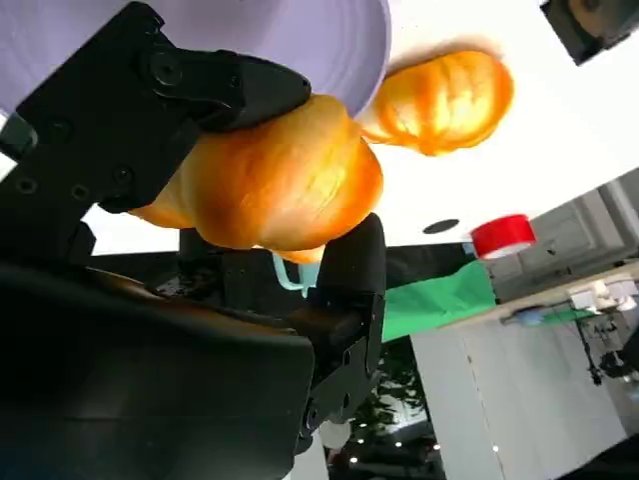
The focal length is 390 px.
[INFO] point (520, 425) depth estimate (inches): 91.8
[INFO] point (69, 32) depth from viewpoint (inches): 7.2
[INFO] lens-to-point (566, 453) distance (inches): 93.3
[INFO] closer: point (563, 434) or point (421, 64): point (421, 64)
[INFO] camera depth of point (491, 85) (inches): 10.0
